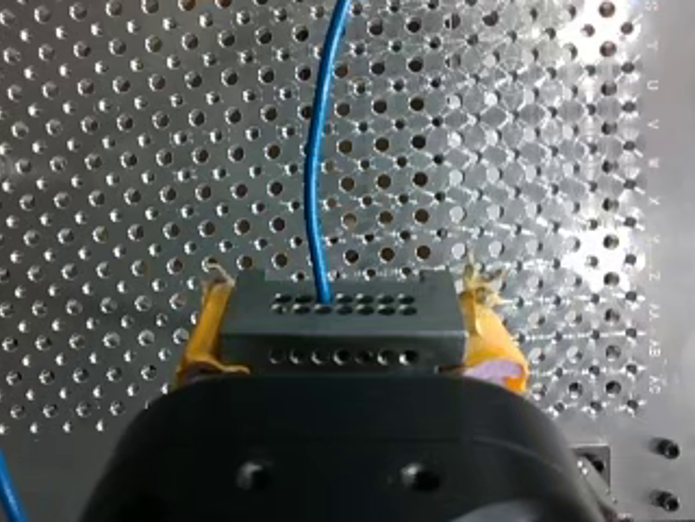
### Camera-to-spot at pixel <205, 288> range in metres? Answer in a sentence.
Relative to the camera, the spot at pixel <205, 288> sits at a depth of 0.366 metres.

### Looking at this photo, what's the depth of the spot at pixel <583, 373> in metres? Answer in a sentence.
The spot at pixel <583, 373> appears at a camera distance of 0.360 metres.

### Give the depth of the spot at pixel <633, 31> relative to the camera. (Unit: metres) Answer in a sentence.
The spot at pixel <633, 31> has a depth from the camera of 0.343 metres.

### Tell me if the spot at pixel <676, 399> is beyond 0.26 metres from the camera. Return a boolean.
true

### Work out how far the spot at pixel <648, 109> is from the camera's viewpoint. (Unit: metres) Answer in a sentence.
In this image, the depth of the spot at pixel <648, 109> is roughly 0.346 metres.

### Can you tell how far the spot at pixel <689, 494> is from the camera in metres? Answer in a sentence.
The photo places the spot at pixel <689, 494> at a depth of 0.364 metres.

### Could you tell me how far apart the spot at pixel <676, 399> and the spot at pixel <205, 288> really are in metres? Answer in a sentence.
Measured in 3D, the distance from the spot at pixel <676, 399> to the spot at pixel <205, 288> is 0.268 metres.

